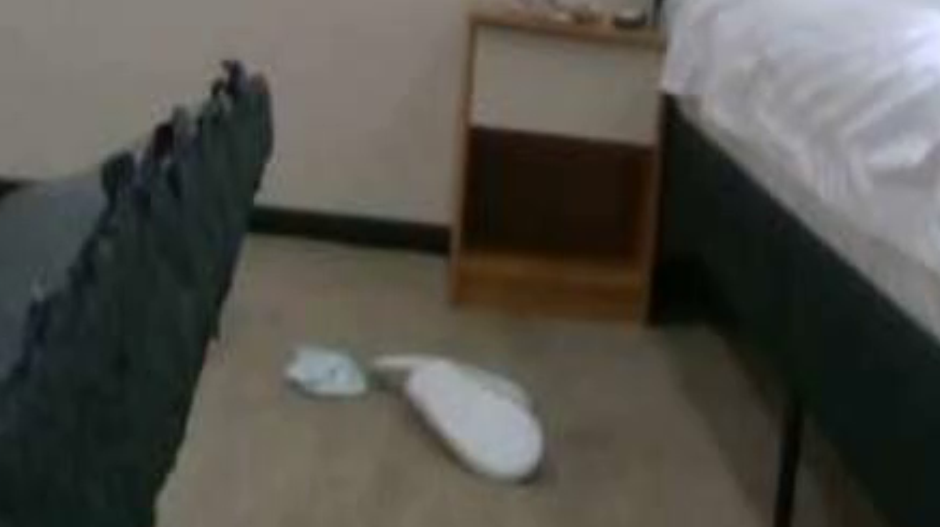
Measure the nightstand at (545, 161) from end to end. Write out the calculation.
Physical size ≈ 39.7 cm
Opposite edges: (459, 155), (657, 169)
Size in pixels = √((657 − 459)² + (169 − 155)²) = 198 px
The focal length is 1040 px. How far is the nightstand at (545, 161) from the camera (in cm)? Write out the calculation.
Depth = focal length × physical size ÷ size in pixels = 1040 × 39.7 ÷ 198 = 208.5 cm
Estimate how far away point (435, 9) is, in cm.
225.8
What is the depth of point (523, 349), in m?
1.900
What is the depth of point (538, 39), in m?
1.987
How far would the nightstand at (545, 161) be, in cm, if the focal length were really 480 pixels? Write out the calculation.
Depth = focal length × physical size ÷ size in pixels = 480 × 39.7 ÷ 198 = 96.2 cm
